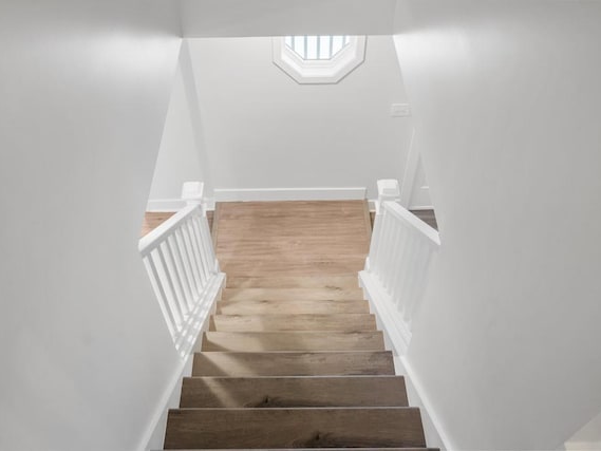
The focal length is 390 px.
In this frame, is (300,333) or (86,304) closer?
(86,304)

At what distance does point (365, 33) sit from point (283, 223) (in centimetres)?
264

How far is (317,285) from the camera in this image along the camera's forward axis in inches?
135

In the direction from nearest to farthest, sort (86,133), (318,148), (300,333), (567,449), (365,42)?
(567,449)
(86,133)
(300,333)
(365,42)
(318,148)

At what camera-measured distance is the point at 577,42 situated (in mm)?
674

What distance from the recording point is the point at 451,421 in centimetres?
149

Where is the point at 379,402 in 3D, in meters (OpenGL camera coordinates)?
(0.40, -0.89, -1.96)

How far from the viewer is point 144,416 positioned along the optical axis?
157cm

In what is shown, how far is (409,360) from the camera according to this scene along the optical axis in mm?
1951

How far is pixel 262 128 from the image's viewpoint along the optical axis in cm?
410

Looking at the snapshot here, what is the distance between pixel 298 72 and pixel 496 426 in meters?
3.37

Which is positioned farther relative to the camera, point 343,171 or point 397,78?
point 343,171

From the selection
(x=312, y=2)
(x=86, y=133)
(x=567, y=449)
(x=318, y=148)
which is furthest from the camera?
(x=318, y=148)

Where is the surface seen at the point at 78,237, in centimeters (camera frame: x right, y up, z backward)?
(-59, -3, -103)

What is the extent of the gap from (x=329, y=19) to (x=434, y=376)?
5.75ft

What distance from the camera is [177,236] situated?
220cm

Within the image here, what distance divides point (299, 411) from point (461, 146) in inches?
54.0

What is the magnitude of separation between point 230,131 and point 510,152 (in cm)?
352

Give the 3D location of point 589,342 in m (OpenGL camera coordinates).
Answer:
(0.52, -0.21, -0.71)

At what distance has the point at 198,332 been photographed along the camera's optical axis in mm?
2308

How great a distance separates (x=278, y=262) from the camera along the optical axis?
3.92m

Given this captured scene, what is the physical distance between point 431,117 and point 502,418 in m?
1.00

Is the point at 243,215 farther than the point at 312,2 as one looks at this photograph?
Yes
